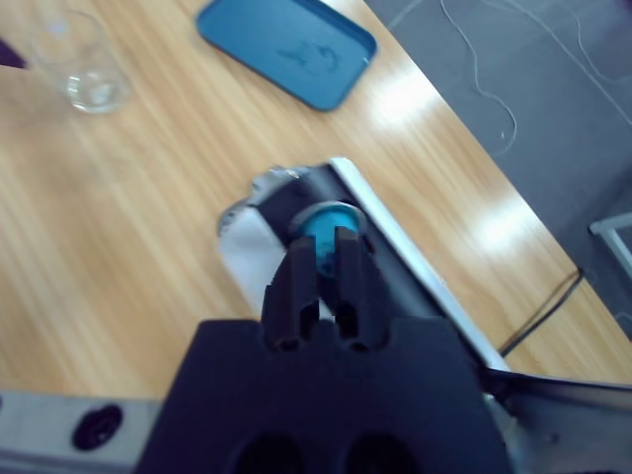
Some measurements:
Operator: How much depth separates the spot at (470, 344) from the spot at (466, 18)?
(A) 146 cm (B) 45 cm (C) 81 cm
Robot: A
